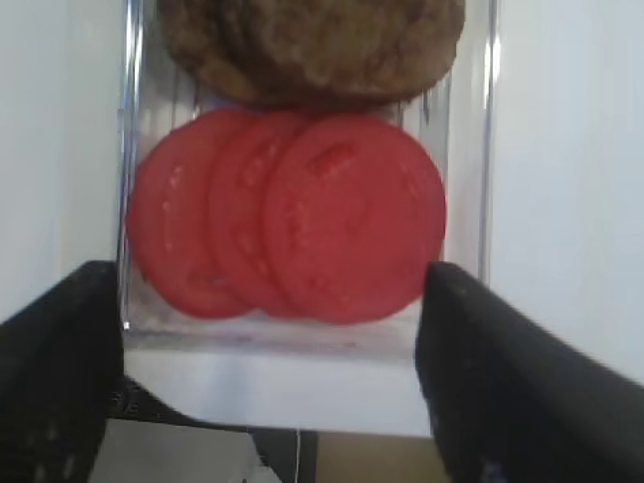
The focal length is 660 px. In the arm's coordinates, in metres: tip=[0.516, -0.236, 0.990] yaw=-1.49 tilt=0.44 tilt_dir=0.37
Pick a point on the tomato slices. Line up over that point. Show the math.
Tomato slices: at (287, 215)
Spot straight below the gripper: (314, 257)
Offset right in the picture: about -0.010 m
Offset up in the picture: about 0.016 m
Picture right, in the arm's axes = (cos(yaw), sin(yaw)) = (cos(-1.49), sin(-1.49)) = (0.081, -0.997)
Picture up, in the arm's axes = (-sin(yaw), cos(yaw)) = (0.997, 0.081)
Move = offset right * picture right + offset up * picture up = -0.010 * (0.081, -0.997) + 0.016 * (0.997, 0.081) = (0.015, 0.011) m
Goal = tip + move = (0.516, -0.236) + (0.015, 0.011) = (0.531, -0.225) m
Distance to move = sqrt(0.015^2 + 0.011^2) = 0.019 m
Lined up to begin with (within 0.02 m)? 0.019 < 0.02, so yes
